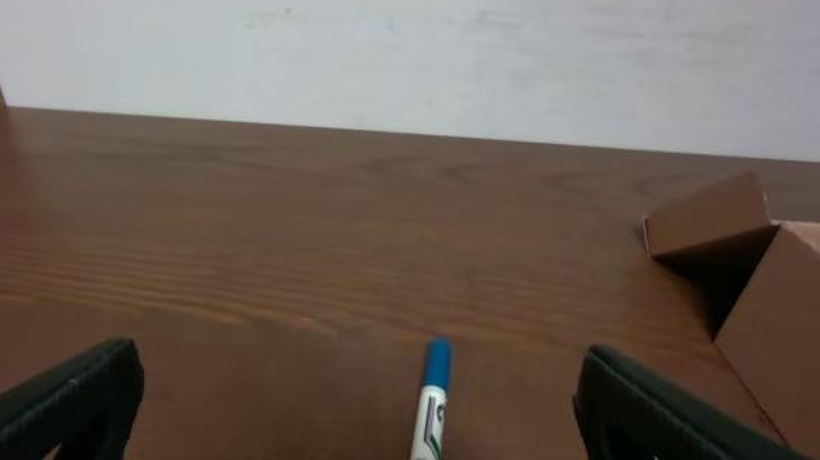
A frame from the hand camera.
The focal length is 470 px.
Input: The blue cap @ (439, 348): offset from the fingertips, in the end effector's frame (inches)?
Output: right 2.1, then down 5.9, then forward 6.4
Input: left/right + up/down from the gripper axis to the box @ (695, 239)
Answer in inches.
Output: right 9.8, then down 4.2
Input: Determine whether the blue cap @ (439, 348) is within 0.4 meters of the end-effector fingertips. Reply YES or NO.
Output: YES
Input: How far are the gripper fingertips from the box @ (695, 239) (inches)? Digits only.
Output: 13.9
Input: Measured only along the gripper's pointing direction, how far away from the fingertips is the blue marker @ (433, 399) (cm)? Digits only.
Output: 11.8
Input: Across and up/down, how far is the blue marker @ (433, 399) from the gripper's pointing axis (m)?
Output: right 0.043, then down 0.146
